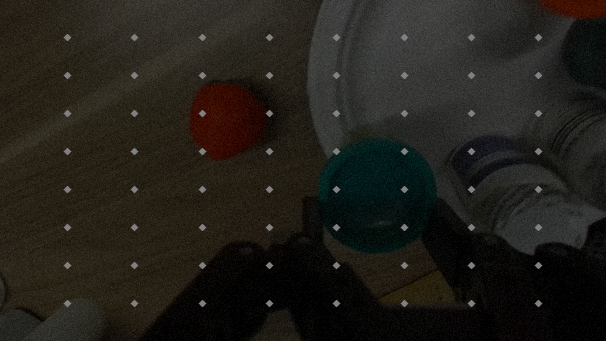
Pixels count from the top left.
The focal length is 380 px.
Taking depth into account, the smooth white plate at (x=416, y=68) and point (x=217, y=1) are 12.6 centimeters apart.
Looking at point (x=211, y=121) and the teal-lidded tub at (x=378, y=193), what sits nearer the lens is the teal-lidded tub at (x=378, y=193).
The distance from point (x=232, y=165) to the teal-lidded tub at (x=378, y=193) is 13.7 centimeters.
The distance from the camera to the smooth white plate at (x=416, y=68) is 22.6 centimeters.
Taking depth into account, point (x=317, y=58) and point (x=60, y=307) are 34.0 centimeters apart.
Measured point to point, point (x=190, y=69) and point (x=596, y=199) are 23.4 centimeters apart.
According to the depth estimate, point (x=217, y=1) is 22.7 centimeters from the camera.
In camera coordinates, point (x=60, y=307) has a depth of 36.0 centimeters.
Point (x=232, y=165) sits 27.2 centimeters from the camera.
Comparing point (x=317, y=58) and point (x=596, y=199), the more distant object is point (x=317, y=58).
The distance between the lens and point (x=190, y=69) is 24.7 centimeters.
